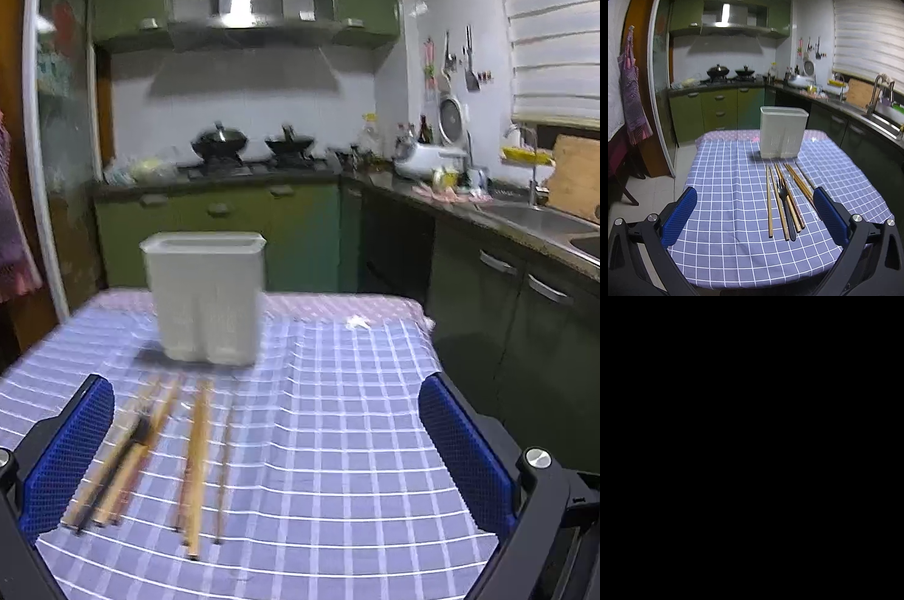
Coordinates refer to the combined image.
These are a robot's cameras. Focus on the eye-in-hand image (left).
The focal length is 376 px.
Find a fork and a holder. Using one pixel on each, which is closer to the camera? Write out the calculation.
Fork: pixel (128, 446), depth ≈ 34.2 cm
Holder: pixel (204, 294), depth ≈ 45.0 cm
Comparison: 34.2 < 45.0
Closer to the camera: fork
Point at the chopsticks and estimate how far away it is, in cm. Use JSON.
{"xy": [198, 459], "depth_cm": 33.0}
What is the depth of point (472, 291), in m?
0.91
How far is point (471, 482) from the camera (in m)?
0.07
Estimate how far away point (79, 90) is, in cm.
156.8
